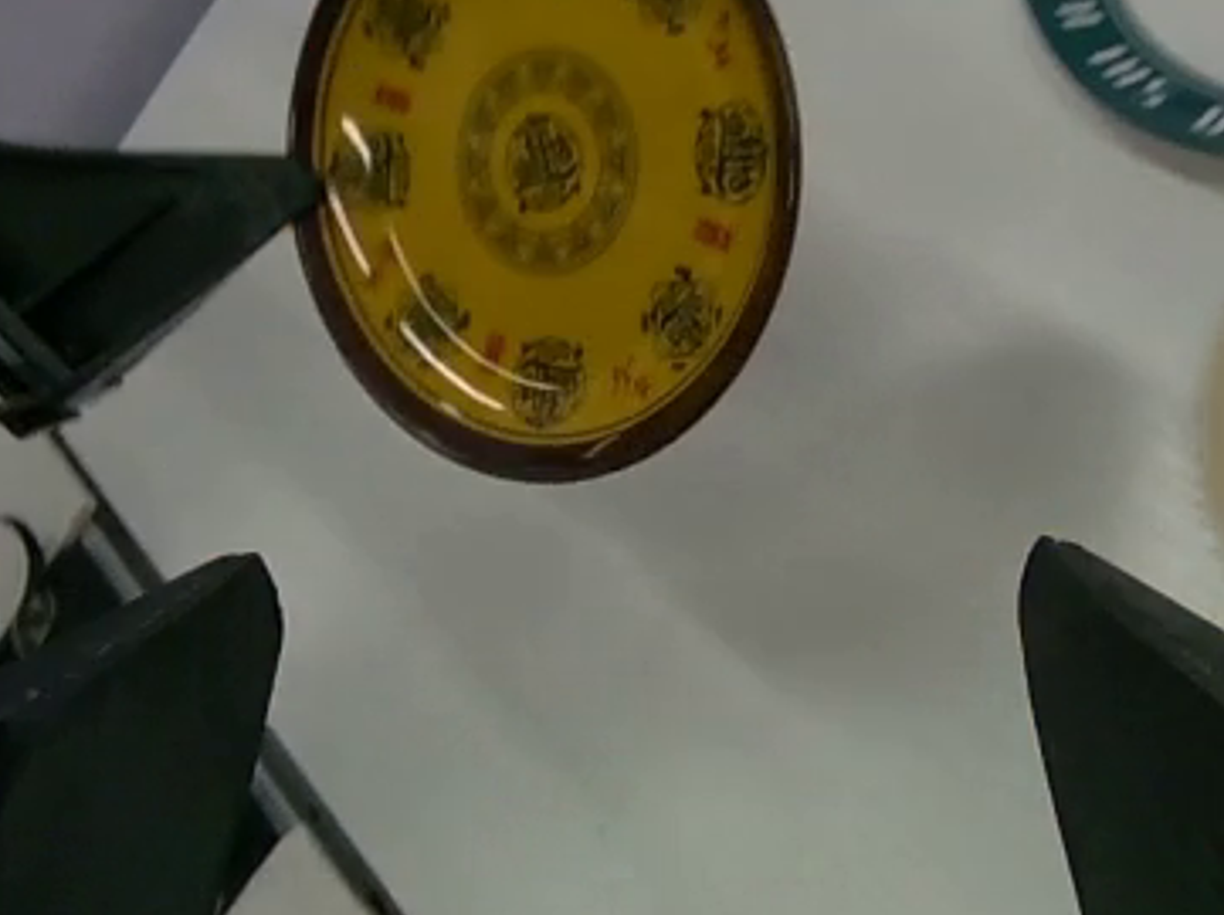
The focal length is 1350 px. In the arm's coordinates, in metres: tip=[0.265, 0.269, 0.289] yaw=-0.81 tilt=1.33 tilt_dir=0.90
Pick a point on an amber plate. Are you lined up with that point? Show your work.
Amber plate: pixel (547, 160)
Going straight down, the gripper lands at: (1158, 809)
Error right in the image ≈ -0.095 m
Error up in the image ≈ 0.147 m
Image right, in the arm's axes = (cos(yaw), sin(yaw)) = (cos(-0.81), sin(-0.81)) = (0.689, -0.724)
Image up, in the arm's axes = (-sin(yaw), cos(yaw)) = (0.724, 0.689)
Move = error right * image right + error up * image up = -0.095 * (0.689, -0.724) + 0.147 * (0.724, 0.689) = (0.041, 0.170) m
New position = tip + move = (0.265, 0.269) + (0.041, 0.170) = (0.306, 0.439) m
Distance to move = sqrt(0.041^2 + 0.170^2) = 0.175 m
Lined up (within 0.02 m)? 0.175 >= 0.02, so no
